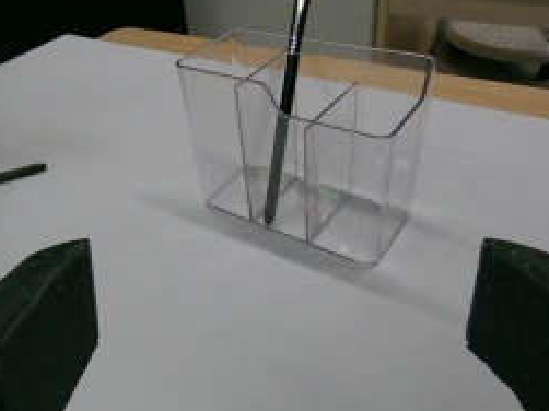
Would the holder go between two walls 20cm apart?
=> yes
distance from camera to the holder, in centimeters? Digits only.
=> 28.0
